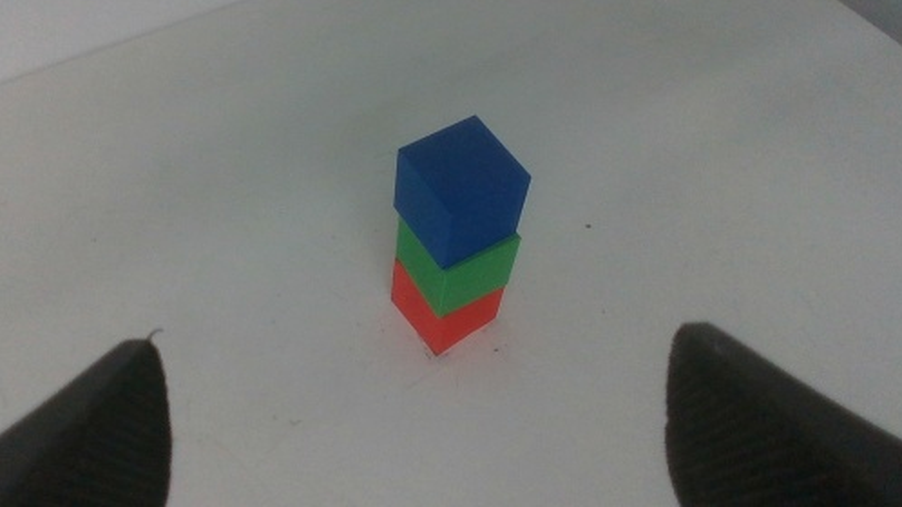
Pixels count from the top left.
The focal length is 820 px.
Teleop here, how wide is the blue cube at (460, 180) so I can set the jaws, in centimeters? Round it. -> 7 centimeters
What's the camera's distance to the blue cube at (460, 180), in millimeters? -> 409 millimeters
